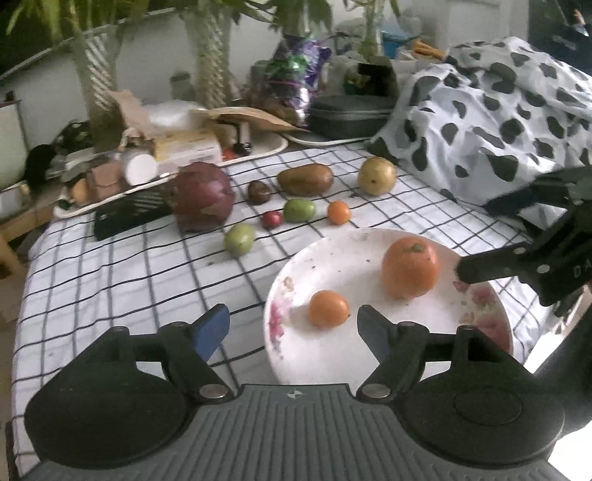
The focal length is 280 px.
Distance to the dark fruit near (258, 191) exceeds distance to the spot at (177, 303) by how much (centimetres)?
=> 10.9
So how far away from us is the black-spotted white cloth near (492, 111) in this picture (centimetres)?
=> 41.1
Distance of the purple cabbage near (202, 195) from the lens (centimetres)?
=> 26.4
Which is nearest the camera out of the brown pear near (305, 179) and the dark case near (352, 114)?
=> brown pear
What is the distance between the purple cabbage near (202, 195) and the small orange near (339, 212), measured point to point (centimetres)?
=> 14.9
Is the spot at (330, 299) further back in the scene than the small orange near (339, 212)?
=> nope
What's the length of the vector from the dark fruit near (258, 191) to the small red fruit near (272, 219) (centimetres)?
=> 5.7
